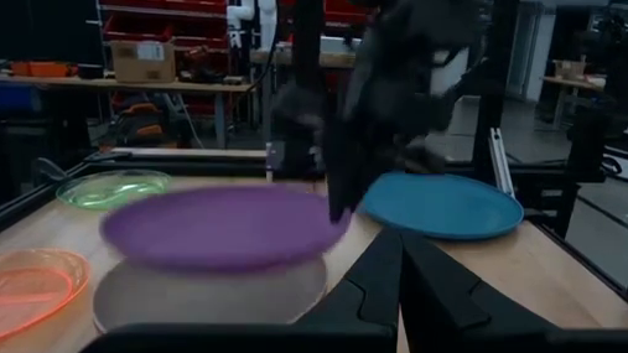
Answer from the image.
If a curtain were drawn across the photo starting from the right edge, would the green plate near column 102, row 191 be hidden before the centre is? no
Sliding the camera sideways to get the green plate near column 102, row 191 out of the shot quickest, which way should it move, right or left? right
